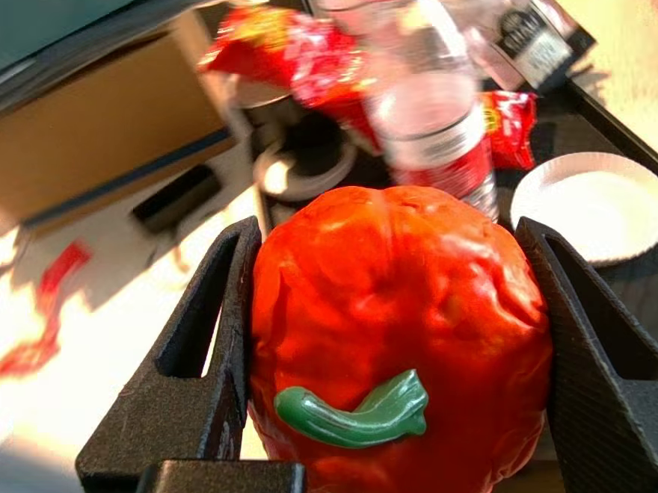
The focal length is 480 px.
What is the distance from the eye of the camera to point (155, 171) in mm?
593

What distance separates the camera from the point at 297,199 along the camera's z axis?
1.583 feet

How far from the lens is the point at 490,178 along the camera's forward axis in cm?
33.3

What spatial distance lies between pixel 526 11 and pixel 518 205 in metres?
0.199

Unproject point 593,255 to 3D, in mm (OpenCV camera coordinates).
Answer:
(190, 6, 335)

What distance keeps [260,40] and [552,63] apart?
269mm

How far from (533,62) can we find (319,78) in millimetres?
203

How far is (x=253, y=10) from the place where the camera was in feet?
1.366

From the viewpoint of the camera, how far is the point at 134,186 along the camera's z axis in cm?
59.1

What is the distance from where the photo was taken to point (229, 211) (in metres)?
0.517

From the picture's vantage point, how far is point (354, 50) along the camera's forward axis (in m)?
0.424

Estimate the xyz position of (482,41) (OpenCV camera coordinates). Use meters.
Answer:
(0.146, -0.194, 0.447)

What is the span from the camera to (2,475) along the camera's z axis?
0.389 m

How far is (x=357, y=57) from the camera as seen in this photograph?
42.0cm

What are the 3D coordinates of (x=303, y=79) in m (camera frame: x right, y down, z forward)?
(-0.021, -0.144, 0.416)
